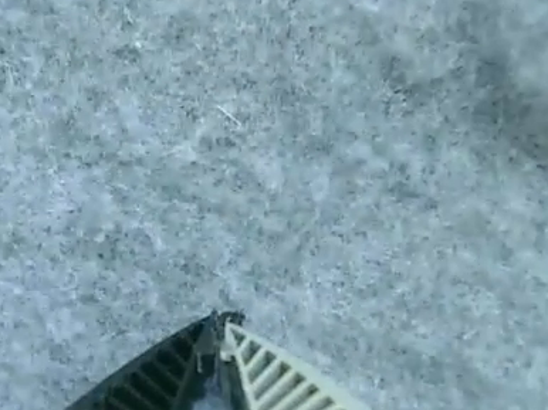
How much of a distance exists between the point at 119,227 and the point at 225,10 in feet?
0.168

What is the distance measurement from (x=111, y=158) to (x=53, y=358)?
0.147ft

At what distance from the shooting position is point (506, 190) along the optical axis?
13.1 cm

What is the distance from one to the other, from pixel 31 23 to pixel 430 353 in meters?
0.110

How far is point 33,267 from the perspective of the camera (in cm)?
13.6

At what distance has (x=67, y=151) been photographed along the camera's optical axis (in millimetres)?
138

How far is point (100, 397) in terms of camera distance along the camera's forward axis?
0.103 metres

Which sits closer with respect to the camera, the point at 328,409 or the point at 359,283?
the point at 328,409

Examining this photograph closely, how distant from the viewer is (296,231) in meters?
0.133

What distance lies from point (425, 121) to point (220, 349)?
0.062 metres

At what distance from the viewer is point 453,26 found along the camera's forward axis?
0.134 m

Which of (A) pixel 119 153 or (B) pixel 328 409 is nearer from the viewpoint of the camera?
(B) pixel 328 409

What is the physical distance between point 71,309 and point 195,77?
0.185ft

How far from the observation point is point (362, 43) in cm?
13.5

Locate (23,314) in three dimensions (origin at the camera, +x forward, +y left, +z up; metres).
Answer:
(0.135, 0.054, -0.024)

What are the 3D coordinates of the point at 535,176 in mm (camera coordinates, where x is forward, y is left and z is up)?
(131, -52, 5)

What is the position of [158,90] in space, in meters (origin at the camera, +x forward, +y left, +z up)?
(0.138, 0.025, 0.025)

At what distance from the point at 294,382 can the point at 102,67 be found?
79 millimetres

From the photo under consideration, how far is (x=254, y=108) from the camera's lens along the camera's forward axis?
0.136 meters

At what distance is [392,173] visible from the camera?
13.3 cm
